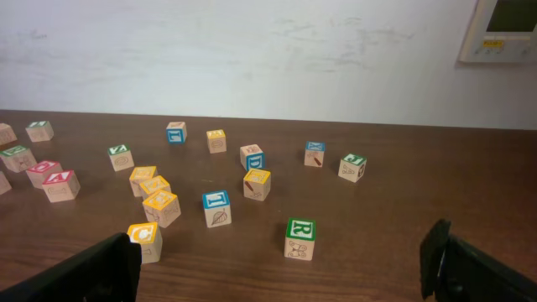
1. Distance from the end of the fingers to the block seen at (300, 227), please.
20.8 cm
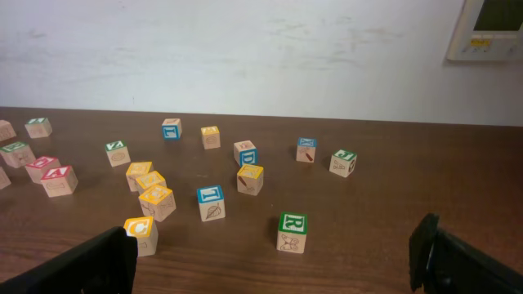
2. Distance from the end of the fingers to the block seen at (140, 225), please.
23.7 cm
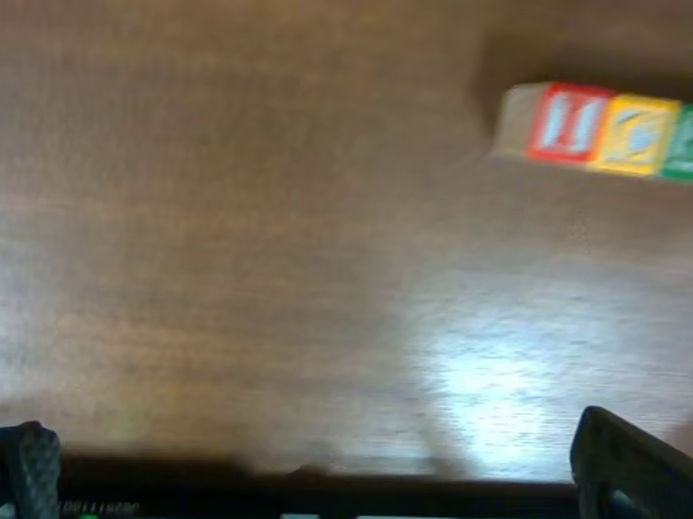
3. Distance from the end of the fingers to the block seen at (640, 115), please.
20.6 cm
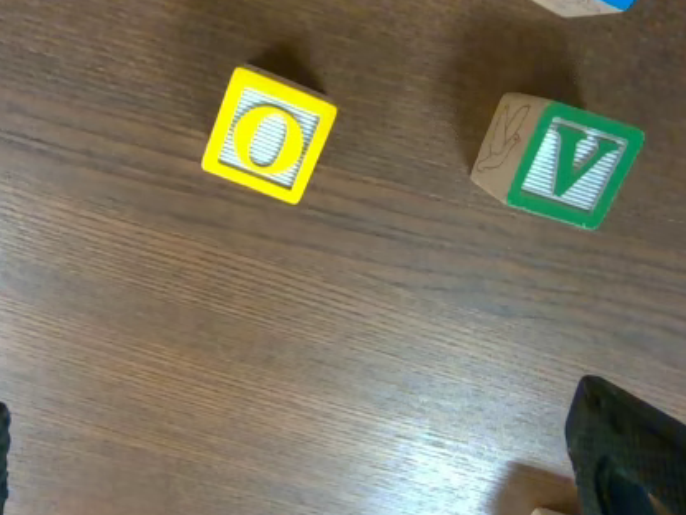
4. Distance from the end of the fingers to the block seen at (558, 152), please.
11.1 cm
